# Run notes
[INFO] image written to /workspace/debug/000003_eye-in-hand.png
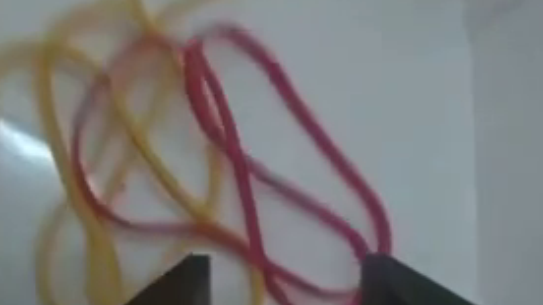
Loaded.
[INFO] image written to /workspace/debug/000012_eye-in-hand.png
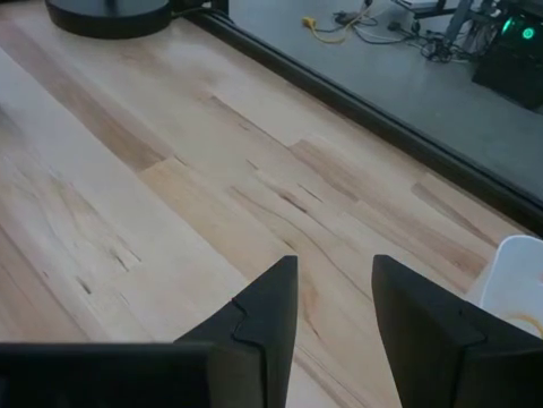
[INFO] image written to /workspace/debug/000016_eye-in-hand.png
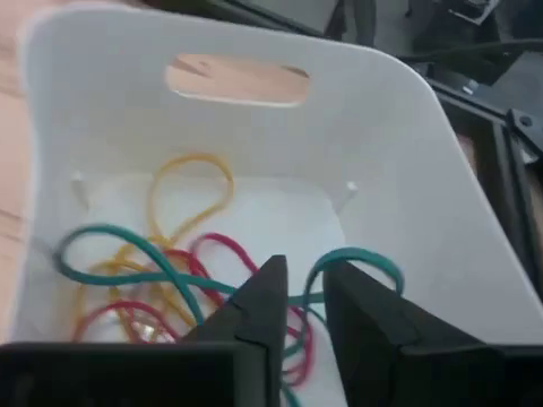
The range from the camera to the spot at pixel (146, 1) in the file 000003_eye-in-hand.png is 149 millimeters.
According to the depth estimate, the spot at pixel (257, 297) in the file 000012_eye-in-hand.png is 78 millimeters from the camera.
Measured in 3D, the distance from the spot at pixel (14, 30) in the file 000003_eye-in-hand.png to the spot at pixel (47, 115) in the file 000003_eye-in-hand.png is 20 millimeters.
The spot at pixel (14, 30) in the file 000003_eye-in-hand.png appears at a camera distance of 137 millimeters.
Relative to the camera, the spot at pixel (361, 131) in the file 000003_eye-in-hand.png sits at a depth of 163 millimeters.
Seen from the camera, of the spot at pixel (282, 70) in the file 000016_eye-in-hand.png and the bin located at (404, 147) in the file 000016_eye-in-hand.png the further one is the spot at pixel (282, 70) in the file 000016_eye-in-hand.png.
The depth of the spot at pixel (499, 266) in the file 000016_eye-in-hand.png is 117 millimeters.
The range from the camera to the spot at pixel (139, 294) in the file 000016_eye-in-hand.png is 148 millimeters.
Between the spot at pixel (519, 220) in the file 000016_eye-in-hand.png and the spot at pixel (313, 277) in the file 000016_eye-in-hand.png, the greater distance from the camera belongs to the spot at pixel (519, 220) in the file 000016_eye-in-hand.png.
